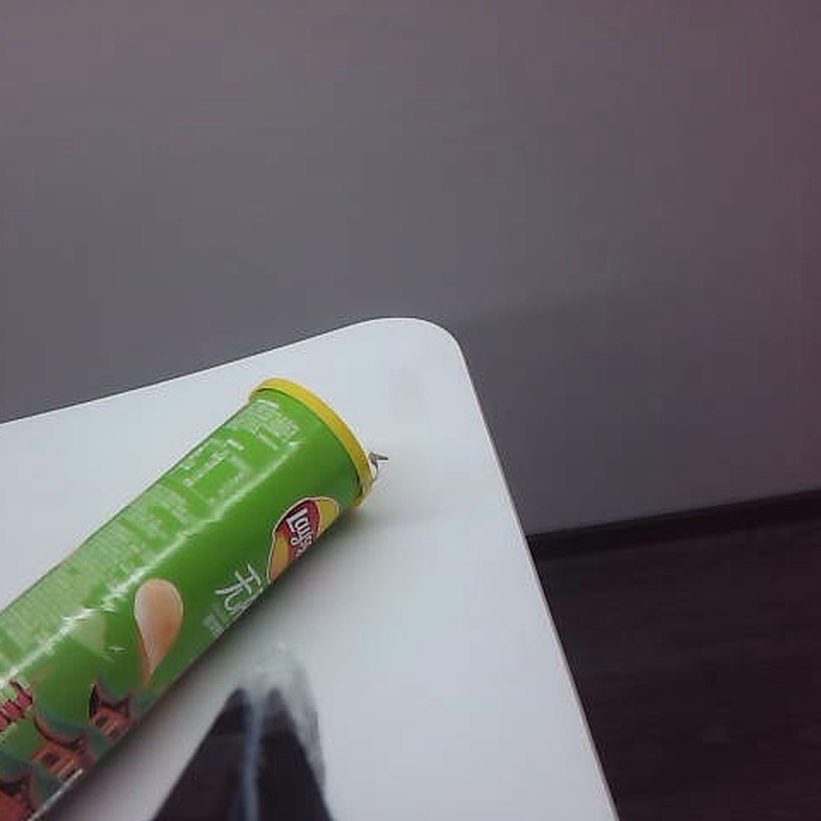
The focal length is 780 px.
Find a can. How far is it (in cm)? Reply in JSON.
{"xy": [11, 719], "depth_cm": 26.5}
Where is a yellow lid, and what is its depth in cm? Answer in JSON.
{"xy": [284, 385], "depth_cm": 34.0}
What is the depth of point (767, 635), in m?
1.029
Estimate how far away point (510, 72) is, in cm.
67.0
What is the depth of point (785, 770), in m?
0.902
